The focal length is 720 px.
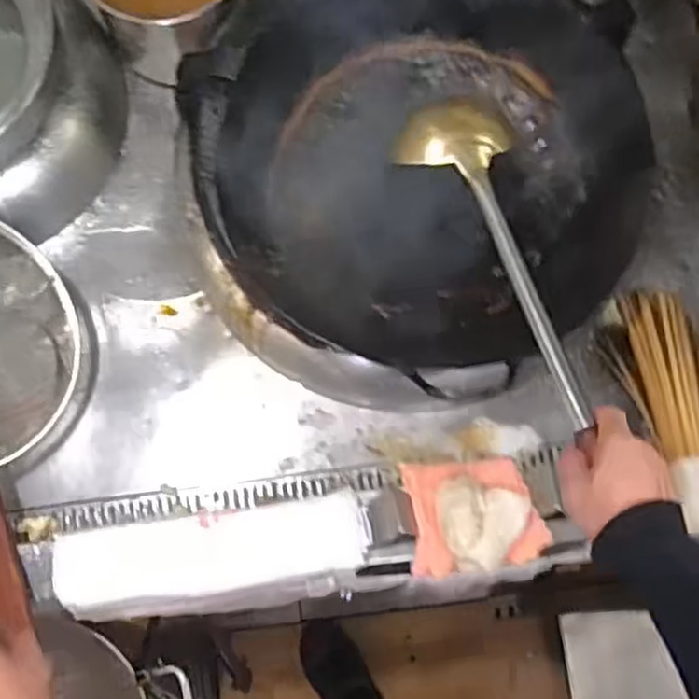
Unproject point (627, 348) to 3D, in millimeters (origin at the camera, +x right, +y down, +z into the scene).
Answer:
(315, 12, 847)

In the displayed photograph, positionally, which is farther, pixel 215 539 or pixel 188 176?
pixel 188 176

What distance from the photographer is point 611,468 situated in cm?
58.5

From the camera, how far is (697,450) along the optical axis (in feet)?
2.371

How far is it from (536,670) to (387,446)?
788mm

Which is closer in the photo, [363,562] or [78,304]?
[363,562]

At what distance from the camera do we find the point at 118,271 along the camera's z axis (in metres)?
0.920

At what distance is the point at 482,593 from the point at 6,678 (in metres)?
1.073

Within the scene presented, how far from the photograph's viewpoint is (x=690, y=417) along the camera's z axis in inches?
29.66

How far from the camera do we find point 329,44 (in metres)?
0.863

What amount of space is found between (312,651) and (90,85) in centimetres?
106.4

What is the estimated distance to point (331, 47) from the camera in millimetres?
864

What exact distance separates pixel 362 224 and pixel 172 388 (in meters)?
0.298

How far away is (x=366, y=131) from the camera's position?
81.9 cm

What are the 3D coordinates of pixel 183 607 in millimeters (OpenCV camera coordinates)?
(-177, 278, 723)

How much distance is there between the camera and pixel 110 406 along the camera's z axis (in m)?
0.858

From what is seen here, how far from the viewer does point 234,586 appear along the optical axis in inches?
28.32

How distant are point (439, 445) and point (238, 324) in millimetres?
271

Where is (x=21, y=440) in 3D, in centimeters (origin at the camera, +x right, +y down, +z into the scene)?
(-38.0, 11.4, 82.2)

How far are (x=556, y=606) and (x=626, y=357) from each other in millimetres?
725
